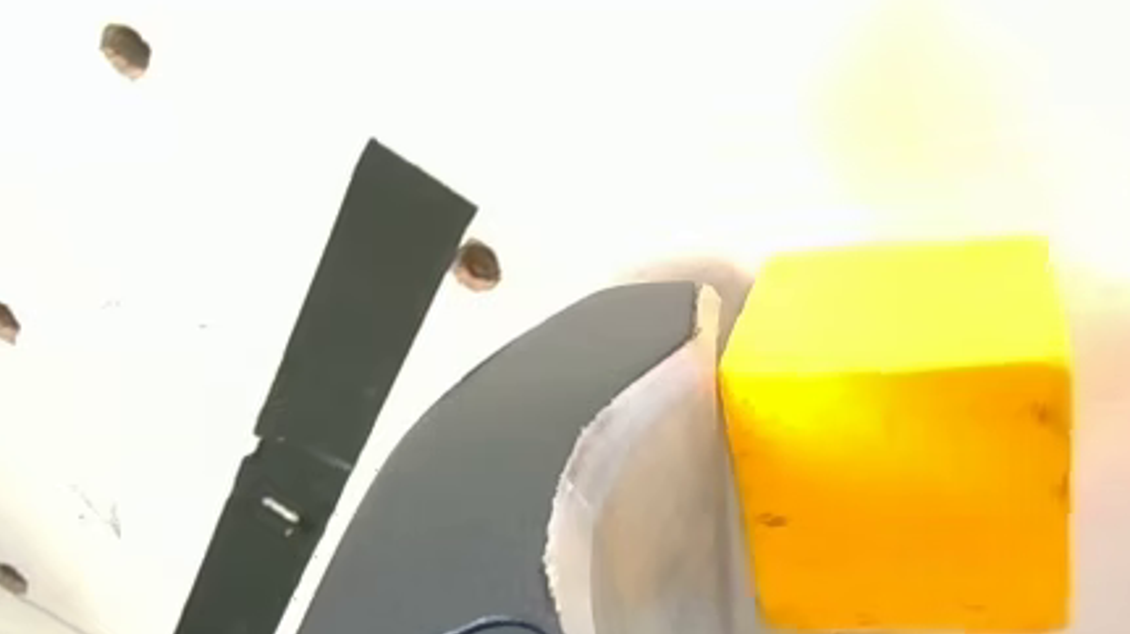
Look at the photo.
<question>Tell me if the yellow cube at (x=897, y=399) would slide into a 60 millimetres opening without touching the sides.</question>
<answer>Yes</answer>
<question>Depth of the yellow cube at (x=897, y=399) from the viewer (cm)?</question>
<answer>Somewhere near 11.4 centimetres.</answer>
